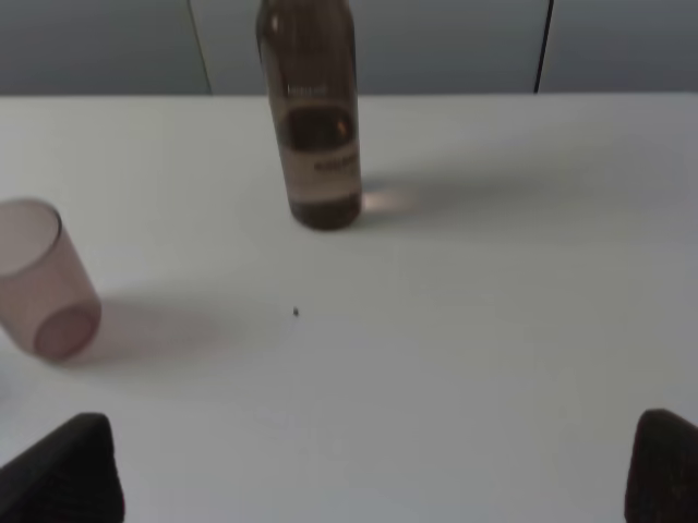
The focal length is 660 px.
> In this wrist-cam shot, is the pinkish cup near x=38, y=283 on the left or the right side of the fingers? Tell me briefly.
For the pinkish cup near x=38, y=283, it's left.
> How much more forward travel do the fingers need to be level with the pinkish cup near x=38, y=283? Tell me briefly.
About 10.9 inches.
